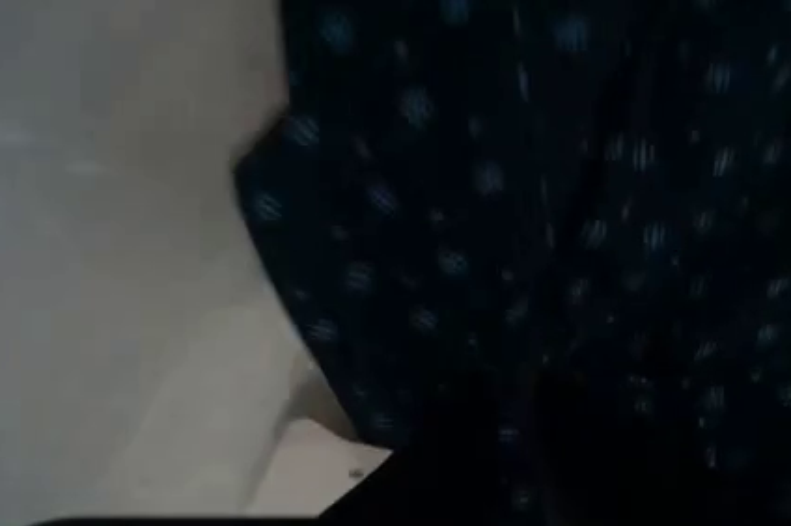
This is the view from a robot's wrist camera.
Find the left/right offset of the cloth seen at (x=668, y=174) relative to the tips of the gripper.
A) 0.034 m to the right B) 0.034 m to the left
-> A
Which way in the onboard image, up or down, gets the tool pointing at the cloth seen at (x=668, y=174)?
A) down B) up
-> B
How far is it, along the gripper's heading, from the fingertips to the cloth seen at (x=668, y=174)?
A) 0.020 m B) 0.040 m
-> B
